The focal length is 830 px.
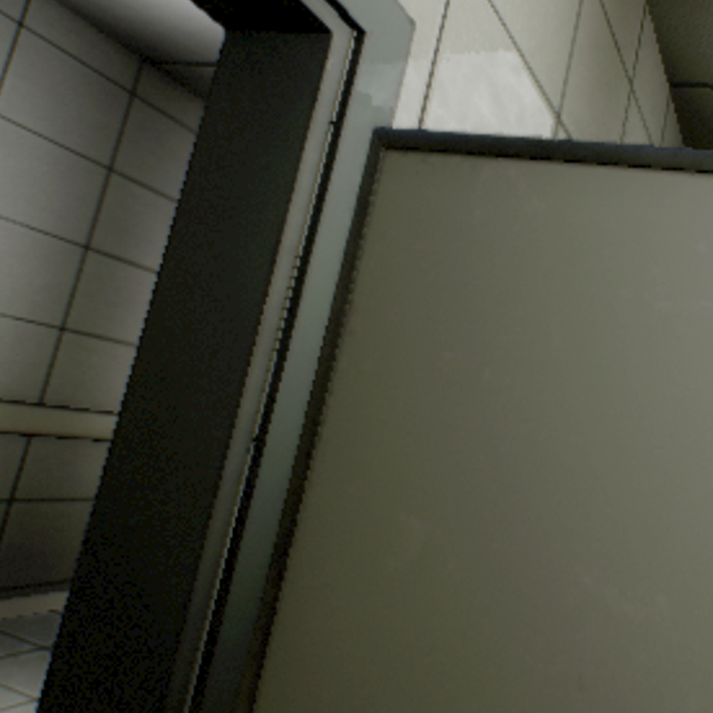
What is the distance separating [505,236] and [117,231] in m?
4.44

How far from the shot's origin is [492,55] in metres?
1.77

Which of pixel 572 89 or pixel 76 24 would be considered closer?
pixel 572 89

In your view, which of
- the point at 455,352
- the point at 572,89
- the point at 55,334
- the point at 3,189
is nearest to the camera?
the point at 455,352

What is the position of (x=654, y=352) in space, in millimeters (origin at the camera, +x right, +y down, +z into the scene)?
(413, -6, 1090)

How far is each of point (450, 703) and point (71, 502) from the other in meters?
4.64

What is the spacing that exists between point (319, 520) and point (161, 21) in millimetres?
3911

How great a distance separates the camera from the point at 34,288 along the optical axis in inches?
192

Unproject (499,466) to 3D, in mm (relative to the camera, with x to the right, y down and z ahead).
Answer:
(209, 152, 1171)

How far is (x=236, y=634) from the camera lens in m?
1.27

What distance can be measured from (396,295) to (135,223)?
14.5 feet

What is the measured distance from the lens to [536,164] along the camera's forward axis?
1.21 metres

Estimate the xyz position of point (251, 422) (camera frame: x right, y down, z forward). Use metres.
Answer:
(-0.14, 0.09, 1.24)

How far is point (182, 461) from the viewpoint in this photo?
1.24 m

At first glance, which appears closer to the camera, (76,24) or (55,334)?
(76,24)

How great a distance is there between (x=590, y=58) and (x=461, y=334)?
5.31 ft

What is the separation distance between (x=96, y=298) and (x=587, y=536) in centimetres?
459

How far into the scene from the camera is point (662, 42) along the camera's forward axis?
3.27 meters

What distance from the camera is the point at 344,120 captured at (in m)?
1.27

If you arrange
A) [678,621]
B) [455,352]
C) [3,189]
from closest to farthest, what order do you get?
1. [678,621]
2. [455,352]
3. [3,189]

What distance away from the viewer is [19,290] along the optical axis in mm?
4806

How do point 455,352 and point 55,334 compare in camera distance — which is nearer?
point 455,352

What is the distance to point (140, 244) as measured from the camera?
5.48m
